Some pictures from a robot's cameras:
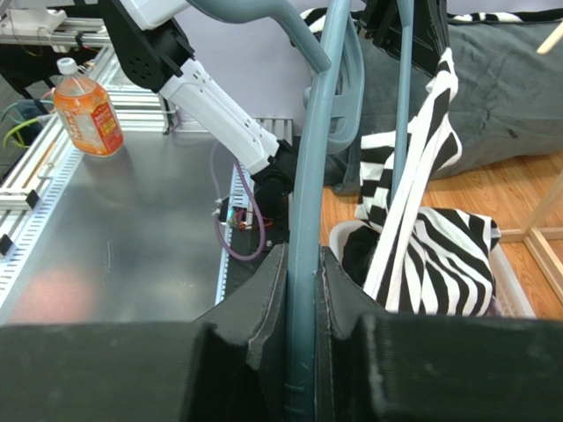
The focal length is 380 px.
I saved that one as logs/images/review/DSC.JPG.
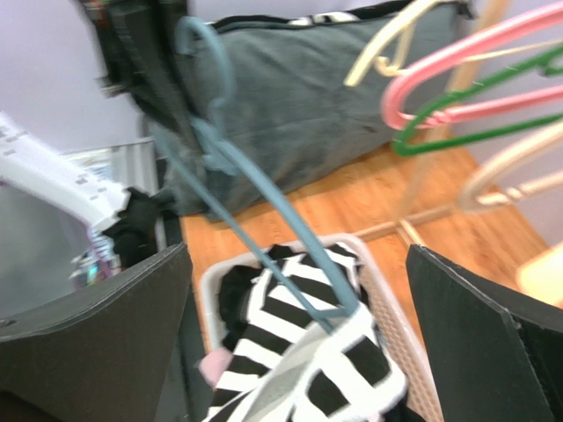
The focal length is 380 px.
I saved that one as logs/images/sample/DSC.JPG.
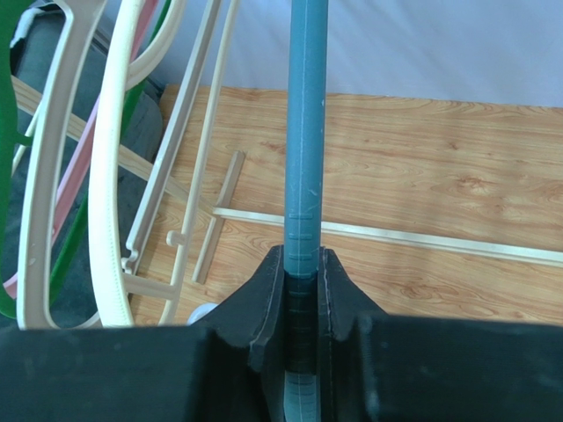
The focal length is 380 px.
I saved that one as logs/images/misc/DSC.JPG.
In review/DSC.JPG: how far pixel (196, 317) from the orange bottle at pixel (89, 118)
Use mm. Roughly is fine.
463 mm
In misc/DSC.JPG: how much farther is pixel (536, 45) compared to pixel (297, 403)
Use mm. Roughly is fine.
363 mm
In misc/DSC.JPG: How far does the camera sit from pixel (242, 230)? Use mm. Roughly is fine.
727 mm
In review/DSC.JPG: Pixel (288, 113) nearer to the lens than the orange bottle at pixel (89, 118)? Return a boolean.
false
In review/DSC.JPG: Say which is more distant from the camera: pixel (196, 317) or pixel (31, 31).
pixel (31, 31)
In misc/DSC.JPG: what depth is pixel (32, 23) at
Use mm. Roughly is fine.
668 mm
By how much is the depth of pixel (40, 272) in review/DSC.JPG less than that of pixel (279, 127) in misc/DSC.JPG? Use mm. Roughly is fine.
116 mm
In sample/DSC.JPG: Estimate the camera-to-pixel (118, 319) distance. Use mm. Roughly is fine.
94 mm
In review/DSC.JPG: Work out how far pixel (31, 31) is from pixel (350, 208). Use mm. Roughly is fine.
1136 mm
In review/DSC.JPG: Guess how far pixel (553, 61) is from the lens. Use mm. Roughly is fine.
665 mm
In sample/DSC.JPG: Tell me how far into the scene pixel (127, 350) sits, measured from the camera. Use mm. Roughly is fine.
98 mm
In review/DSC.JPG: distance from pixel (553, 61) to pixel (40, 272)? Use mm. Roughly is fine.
987 mm
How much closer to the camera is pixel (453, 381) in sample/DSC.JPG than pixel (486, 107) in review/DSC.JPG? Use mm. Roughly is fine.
582 mm
